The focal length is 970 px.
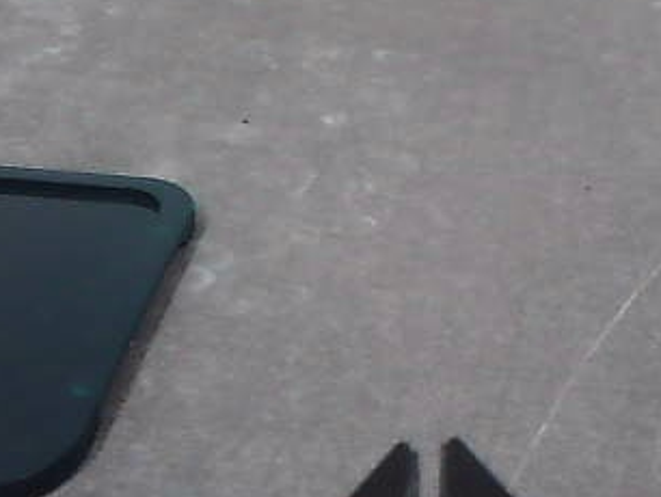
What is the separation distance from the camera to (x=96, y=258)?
13.96 inches

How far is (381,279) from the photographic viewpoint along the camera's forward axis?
1.161 feet

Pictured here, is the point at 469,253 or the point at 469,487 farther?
the point at 469,253

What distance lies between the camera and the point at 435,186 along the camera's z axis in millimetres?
411

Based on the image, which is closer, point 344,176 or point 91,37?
point 344,176

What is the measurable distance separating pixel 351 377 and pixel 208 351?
0.155 ft

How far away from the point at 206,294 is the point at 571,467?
5.47 inches

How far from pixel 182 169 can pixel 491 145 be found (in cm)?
14.0

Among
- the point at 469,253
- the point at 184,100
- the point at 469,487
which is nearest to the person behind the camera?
the point at 469,487

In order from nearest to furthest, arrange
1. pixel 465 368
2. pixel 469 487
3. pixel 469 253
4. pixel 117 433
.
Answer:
pixel 469 487
pixel 117 433
pixel 465 368
pixel 469 253

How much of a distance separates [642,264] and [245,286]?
0.495 ft

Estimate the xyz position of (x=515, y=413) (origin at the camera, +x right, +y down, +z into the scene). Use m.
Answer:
(0.057, 0.051, 0.296)

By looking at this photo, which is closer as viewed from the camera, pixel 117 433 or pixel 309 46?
pixel 117 433

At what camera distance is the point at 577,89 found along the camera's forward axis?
1.639 ft

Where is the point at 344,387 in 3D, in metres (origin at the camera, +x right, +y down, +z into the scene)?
(0.004, 0.044, 0.305)

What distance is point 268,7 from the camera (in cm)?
57.6

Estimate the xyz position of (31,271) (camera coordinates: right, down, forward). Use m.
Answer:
(-0.102, 0.008, 0.348)

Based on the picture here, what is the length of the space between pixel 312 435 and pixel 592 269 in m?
0.14

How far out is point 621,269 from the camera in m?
0.36

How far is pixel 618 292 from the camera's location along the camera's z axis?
350 mm

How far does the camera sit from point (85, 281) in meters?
0.34

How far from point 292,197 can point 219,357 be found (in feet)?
0.34

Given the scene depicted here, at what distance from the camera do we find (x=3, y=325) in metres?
0.32
